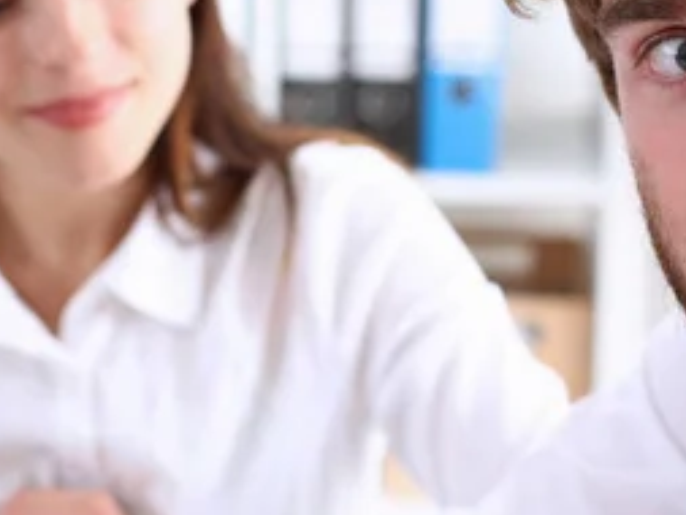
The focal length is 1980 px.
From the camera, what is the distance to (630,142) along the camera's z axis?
3.18 ft

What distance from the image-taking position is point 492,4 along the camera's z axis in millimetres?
2495

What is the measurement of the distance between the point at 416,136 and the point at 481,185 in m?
0.11

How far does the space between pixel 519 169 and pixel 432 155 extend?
151mm

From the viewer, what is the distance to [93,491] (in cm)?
144

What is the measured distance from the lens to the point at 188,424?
4.87 ft

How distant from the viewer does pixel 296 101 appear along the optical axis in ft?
8.45

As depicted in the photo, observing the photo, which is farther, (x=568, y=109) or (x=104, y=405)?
(x=568, y=109)

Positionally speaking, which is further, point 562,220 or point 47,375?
point 562,220

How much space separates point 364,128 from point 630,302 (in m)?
0.44

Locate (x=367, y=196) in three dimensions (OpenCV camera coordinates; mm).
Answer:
(19, -47, 1518)

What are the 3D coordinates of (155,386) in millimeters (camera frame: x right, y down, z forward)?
(-141, 97, 1492)

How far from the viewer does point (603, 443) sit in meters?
1.15

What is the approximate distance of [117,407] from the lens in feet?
4.83

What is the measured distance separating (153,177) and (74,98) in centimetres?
15

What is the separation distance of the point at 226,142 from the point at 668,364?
52 cm

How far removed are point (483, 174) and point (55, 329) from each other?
117 cm

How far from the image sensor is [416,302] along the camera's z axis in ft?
4.81

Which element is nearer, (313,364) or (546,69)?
(313,364)

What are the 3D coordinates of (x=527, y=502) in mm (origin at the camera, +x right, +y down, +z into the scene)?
(109, 145, 1163)

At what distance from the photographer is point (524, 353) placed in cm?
146
